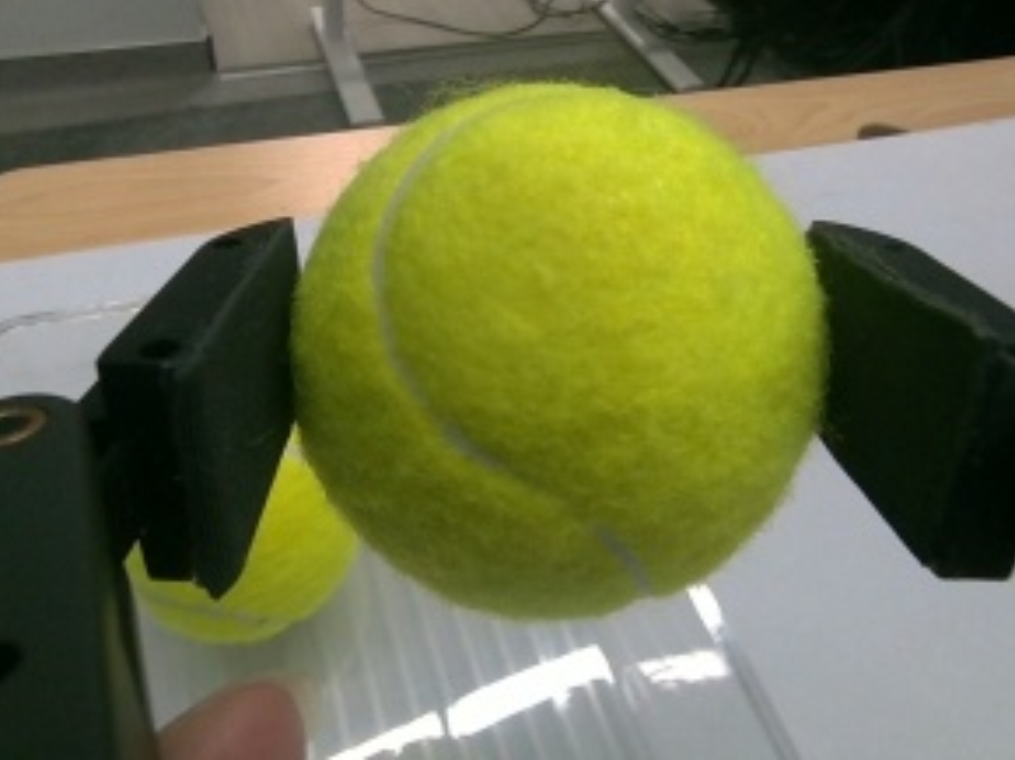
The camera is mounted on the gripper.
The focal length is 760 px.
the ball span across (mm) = 68
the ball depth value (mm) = 84
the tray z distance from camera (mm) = 210
